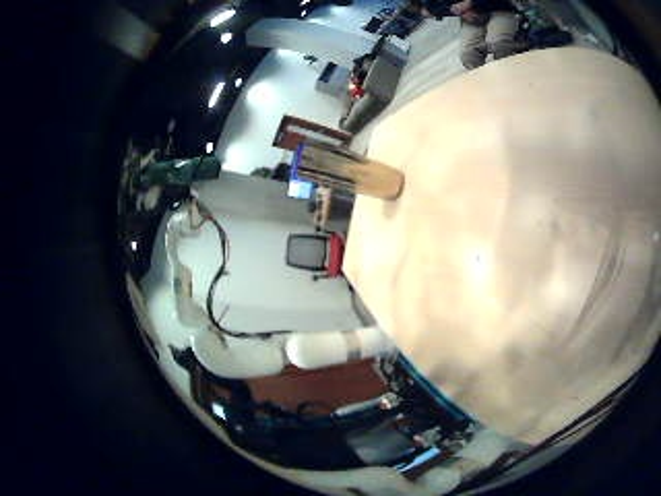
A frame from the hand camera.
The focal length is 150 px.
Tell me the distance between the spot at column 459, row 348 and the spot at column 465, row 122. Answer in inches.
18.1

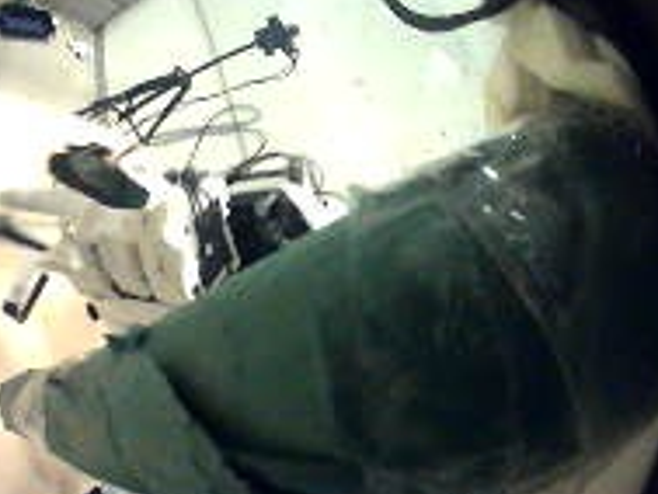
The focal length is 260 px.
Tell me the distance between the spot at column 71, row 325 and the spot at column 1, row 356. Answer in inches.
5.5

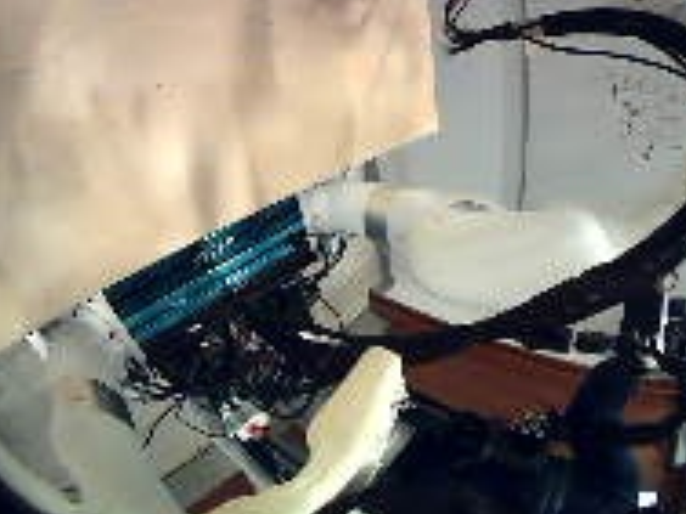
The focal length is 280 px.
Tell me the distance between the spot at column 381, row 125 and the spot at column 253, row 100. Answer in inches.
10.5

